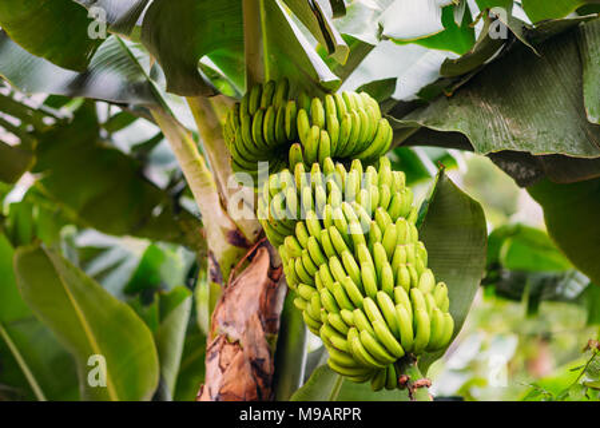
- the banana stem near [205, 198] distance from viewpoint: 2.3 m
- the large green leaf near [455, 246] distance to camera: 2.1 m
